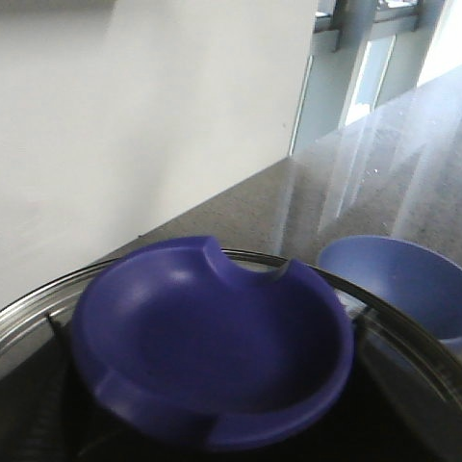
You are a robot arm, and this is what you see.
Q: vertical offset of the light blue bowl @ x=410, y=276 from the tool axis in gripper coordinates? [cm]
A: It's 16.5 centimetres down.
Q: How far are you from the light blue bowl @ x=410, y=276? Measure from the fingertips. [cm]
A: That's about 43.4 centimetres.
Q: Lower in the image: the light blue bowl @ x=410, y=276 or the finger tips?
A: The finger tips are lower in the image.
